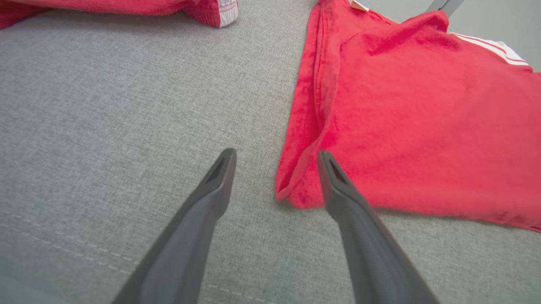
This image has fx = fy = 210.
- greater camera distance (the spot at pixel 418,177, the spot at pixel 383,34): spot at pixel 383,34
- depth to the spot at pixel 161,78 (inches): 5.7
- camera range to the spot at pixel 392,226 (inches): 5.1
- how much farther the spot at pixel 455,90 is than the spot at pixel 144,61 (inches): 2.5
